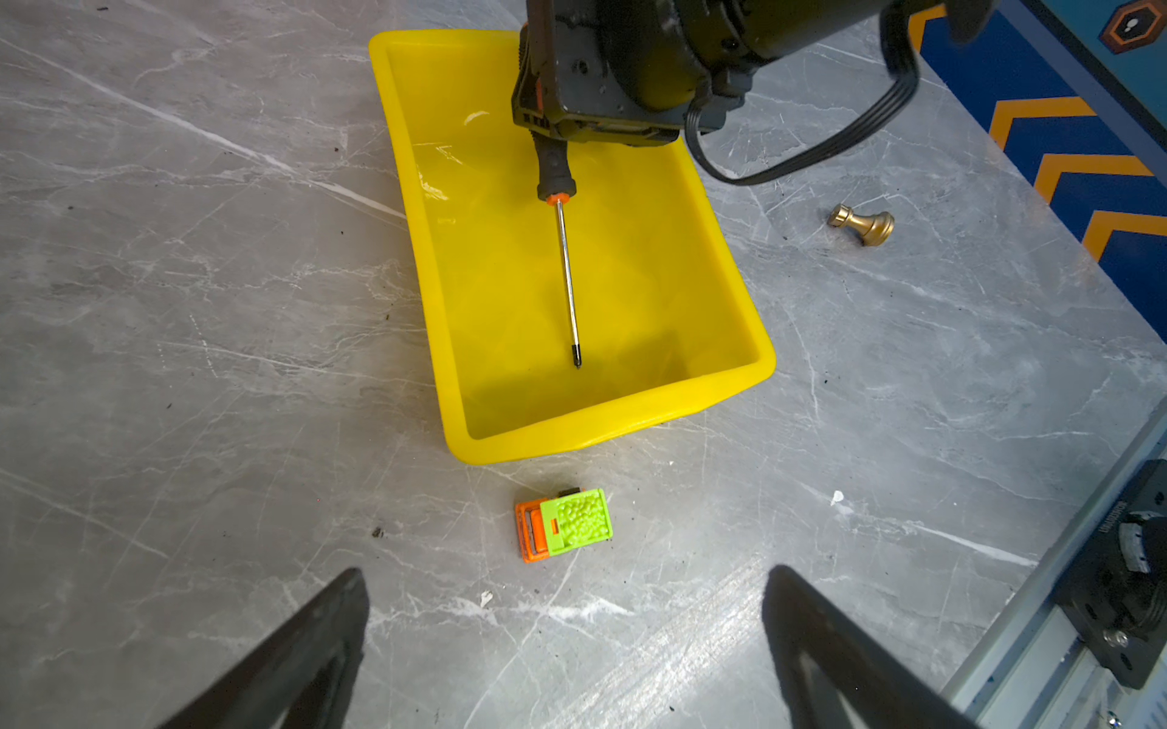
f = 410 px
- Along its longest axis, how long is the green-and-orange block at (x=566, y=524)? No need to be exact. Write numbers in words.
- fifty-one millimetres
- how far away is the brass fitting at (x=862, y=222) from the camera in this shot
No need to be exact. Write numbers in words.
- three hundred sixty-eight millimetres
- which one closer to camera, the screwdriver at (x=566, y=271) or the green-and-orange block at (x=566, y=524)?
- the green-and-orange block
